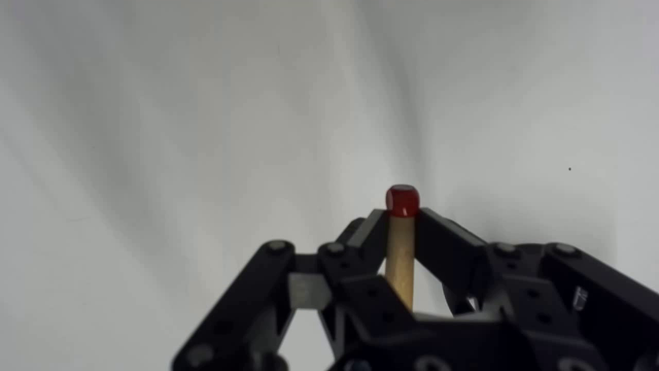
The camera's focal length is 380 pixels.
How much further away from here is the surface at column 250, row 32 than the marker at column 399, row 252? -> 7.9 cm.
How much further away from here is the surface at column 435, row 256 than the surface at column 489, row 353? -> 7.0 cm.
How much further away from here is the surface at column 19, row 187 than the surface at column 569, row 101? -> 9.8 cm.
